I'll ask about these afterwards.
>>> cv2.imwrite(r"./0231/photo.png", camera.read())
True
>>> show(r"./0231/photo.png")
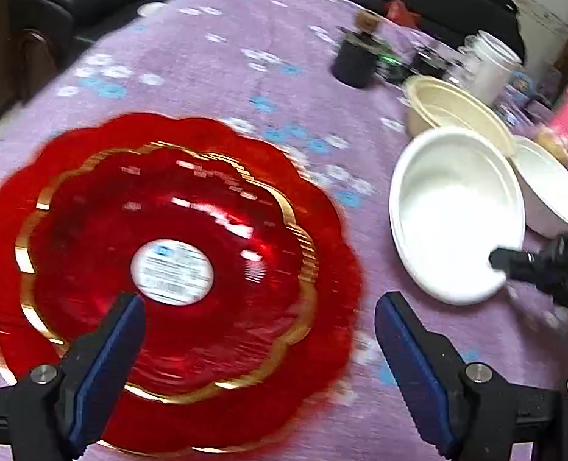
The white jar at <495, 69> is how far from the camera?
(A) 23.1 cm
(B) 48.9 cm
B
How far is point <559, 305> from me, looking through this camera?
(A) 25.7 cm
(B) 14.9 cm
A
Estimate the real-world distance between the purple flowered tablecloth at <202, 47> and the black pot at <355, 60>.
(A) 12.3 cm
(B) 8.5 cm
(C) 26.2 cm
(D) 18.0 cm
D
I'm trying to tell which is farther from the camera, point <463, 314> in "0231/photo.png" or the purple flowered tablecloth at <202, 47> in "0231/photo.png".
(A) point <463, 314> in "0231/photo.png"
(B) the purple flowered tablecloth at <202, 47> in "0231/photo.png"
B
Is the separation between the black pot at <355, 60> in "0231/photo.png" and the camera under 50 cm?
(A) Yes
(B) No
A
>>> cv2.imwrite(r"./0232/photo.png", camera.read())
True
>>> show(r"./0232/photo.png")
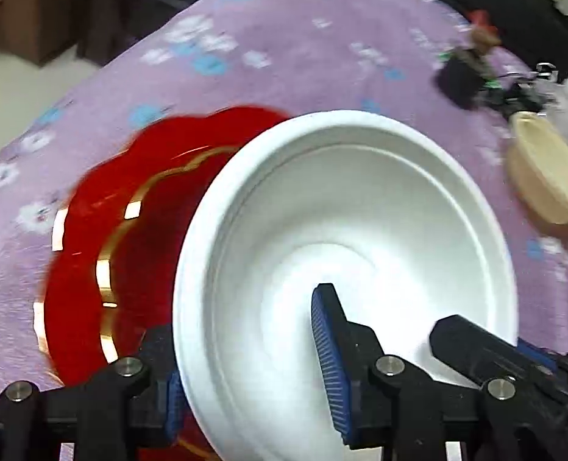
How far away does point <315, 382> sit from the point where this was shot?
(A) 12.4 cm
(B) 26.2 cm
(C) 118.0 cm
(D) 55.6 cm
A
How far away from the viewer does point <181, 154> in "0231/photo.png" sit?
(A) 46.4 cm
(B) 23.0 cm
B
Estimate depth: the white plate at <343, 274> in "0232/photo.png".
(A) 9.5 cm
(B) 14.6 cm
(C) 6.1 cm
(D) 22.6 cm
B
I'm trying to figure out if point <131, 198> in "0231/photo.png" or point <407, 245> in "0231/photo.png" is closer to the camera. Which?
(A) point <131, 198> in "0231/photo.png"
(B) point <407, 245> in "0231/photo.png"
A
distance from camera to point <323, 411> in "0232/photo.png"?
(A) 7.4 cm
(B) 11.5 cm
B
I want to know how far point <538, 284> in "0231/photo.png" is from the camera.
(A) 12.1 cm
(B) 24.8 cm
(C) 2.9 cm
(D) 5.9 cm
B
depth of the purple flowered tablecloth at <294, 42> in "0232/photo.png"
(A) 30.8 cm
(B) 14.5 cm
A
